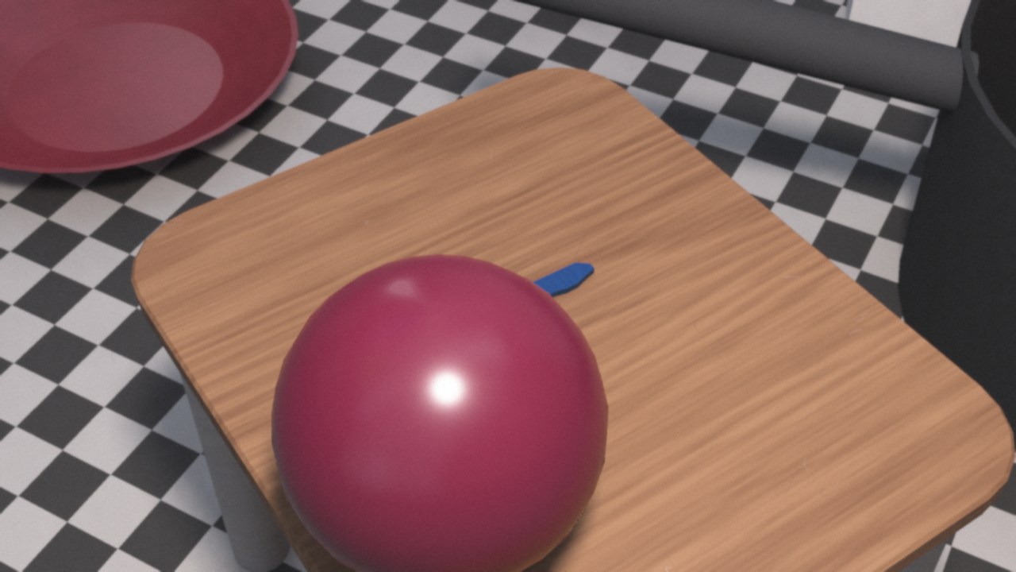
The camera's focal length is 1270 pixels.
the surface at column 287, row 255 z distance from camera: 335 mm
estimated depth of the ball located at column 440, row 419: 221 mm
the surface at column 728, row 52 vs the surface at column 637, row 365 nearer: The surface at column 637, row 365
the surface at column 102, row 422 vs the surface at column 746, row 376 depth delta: 165 mm
